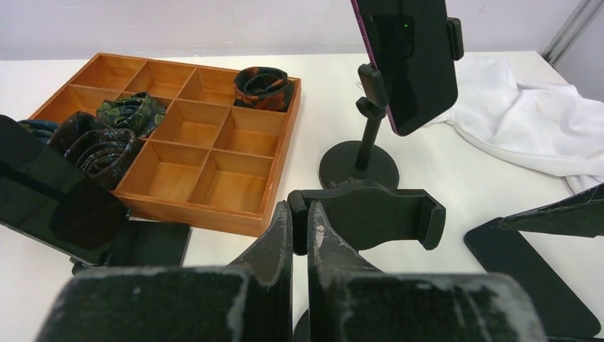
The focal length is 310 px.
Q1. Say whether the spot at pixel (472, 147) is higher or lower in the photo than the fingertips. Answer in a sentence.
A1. In the photo, the spot at pixel (472, 147) appears higher than the fingertips.

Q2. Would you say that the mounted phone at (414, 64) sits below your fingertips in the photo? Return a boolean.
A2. False.

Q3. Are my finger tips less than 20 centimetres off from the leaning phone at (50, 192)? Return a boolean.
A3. false

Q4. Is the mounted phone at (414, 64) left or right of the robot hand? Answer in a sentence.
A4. With the gripper as reference, the mounted phone at (414, 64) sits to the right.

